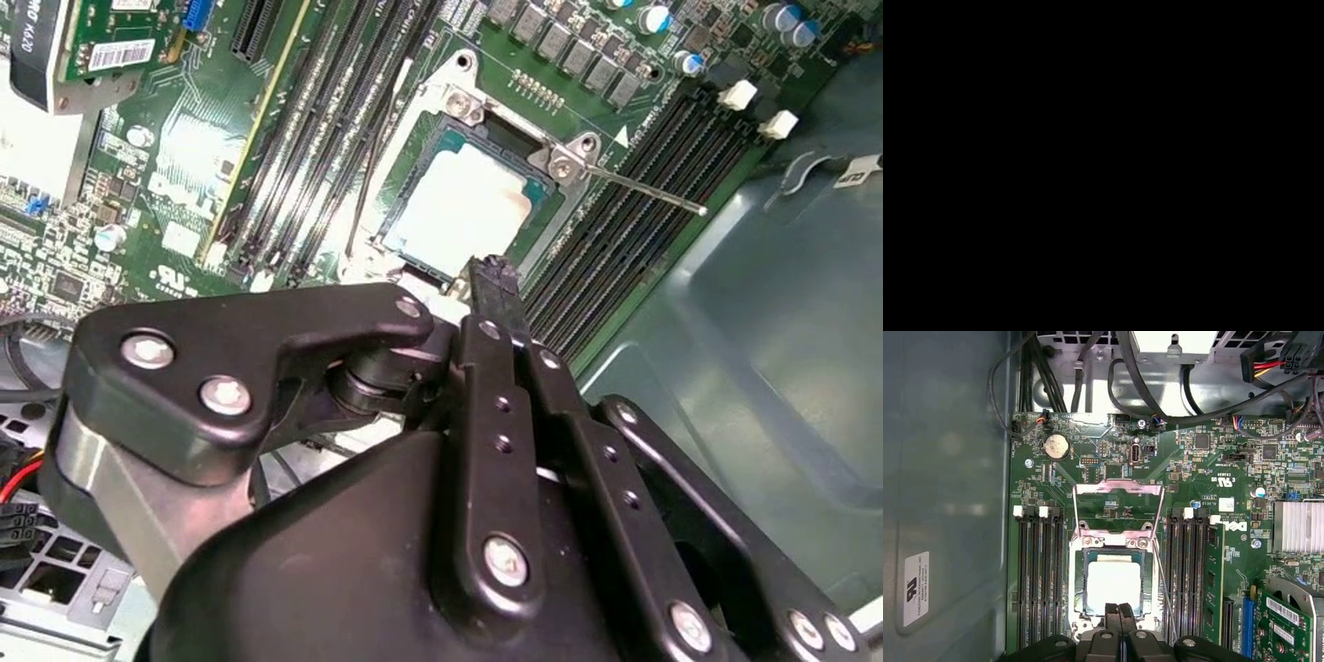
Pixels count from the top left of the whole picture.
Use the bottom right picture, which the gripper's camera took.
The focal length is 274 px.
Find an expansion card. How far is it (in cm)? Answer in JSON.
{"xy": [1286, 621], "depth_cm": 18.0}
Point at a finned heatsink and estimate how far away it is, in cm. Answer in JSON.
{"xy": [1298, 526], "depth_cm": 22.0}
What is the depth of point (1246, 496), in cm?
23.1
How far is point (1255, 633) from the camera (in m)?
0.22
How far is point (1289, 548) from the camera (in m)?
0.22
